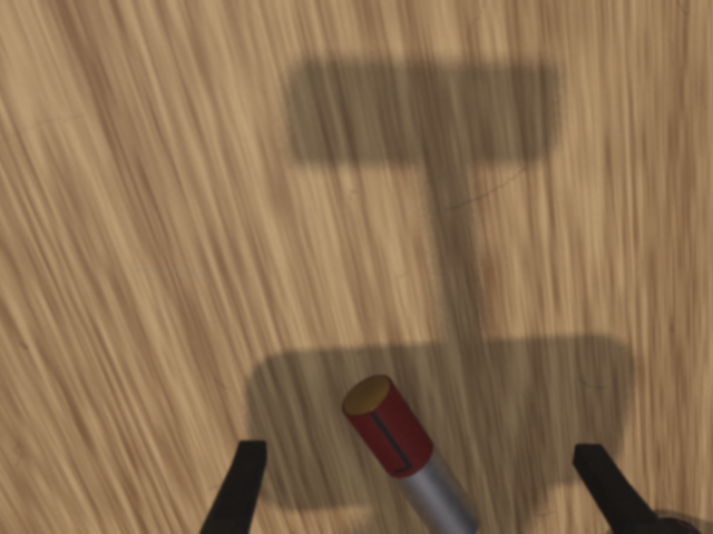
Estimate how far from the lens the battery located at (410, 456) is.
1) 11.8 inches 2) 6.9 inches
2
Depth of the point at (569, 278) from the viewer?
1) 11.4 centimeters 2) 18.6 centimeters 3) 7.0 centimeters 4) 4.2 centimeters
2
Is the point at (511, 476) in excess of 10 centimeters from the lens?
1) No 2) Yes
2
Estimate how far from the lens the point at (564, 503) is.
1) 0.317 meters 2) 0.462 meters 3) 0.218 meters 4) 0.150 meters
3
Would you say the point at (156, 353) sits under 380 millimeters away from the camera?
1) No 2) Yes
2
